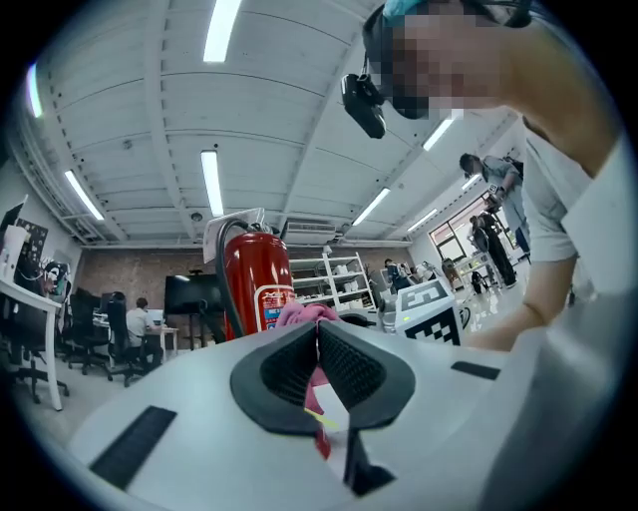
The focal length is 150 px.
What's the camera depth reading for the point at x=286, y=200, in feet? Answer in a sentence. The camera is 9.7 feet from the point at x=286, y=200.
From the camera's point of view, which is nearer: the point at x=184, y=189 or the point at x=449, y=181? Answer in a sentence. The point at x=184, y=189 is the nearer one.
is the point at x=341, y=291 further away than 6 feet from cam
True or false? True
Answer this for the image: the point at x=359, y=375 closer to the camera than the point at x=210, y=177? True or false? True
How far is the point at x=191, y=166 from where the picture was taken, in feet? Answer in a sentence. It's 5.9 feet away.
